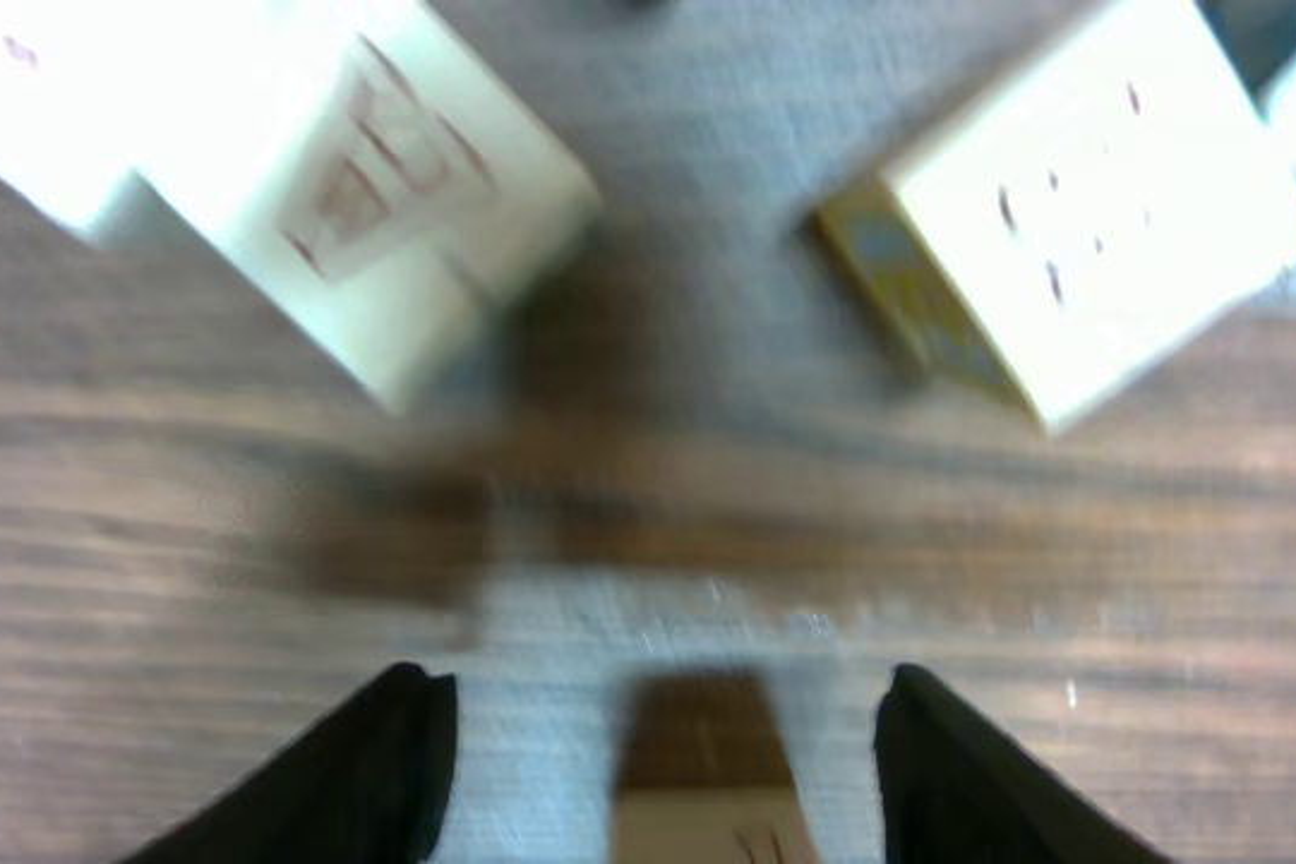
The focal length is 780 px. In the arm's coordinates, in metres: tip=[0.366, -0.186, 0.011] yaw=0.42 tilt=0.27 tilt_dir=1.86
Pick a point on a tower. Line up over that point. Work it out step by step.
Tower: pixel (702, 774)
Where the gripper would land: (627, 645)
Gap right in the picture ~ 0.011 m
Gap up in the picture ~ -0.021 m
Picture right, in the arm's axes = (cos(yaw), sin(yaw)) = (cos(0.42), sin(0.42)) = (0.913, 0.408)
Picture up, in the arm's axes = (-sin(yaw), cos(yaw)) = (-0.408, 0.913)
Move = gap right * picture right + gap up * picture up = 0.011 * (0.913, 0.408) + (-0.021) * (-0.408, 0.913) = (0.019, -0.015) m
New position = tip + move = (0.366, -0.186) + (0.019, -0.015) = (0.385, -0.201) m
Distance to move = sqrt(0.019**2 + (-0.015)**2) = 0.024 m
Lined up to begin with (within 0.02 m)? 0.024 >= 0.02, so no
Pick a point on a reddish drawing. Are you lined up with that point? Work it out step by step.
Reddish drawing: pixel (385, 178)
Where the gripper would land: (627, 645)
Gap right in the picture ~ -0.023 m
Gap up in the picture ~ 0.059 m
Picture right, in the arm's axes = (cos(yaw), sin(yaw)) = (cos(0.42), sin(0.42)) = (0.913, 0.408)
Picture up, in the arm's axes = (-sin(yaw), cos(yaw)) = (-0.408, 0.913)
Move = gap right * picture right + gap up * picture up = -0.023 * (0.913, 0.408) + 0.059 * (-0.408, 0.913) = (-0.045, 0.044) m
New position = tip + move = (0.366, -0.186) + (-0.045, 0.044) = (0.321, -0.142) m
Distance to move = sqrt((-0.045)**2 + 0.044**2) = 0.063 m
Lined up (within 0.02 m)? 0.063 >= 0.02, so no
